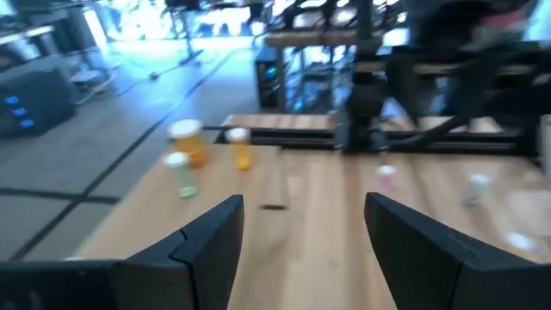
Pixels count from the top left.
[request] Sorting detections by x descending, would the white cap near (184, 128) come before or after an object sitting exactly at the image centre?
[1] before
[2] after
[reply] 2
[request] If the white cap near (184, 128) is the target, is a leftward correction in the camera view the wrong move?
[1] no
[2] yes
[reply] 1
